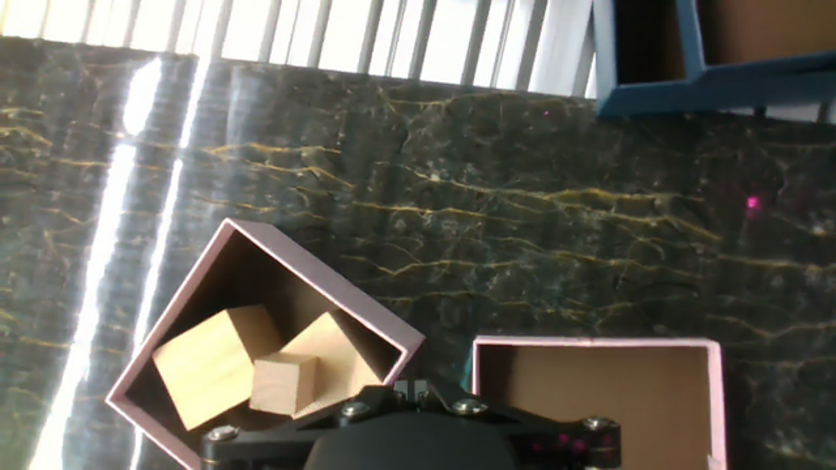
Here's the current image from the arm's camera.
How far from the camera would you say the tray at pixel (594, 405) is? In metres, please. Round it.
0.41 m
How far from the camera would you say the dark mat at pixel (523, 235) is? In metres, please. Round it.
0.42 m
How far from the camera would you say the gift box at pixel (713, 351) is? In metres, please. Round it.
0.38 m
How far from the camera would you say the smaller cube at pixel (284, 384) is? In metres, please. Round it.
0.35 m
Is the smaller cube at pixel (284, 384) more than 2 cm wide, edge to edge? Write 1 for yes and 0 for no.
1
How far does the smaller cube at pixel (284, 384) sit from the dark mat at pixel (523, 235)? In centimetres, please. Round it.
19 cm
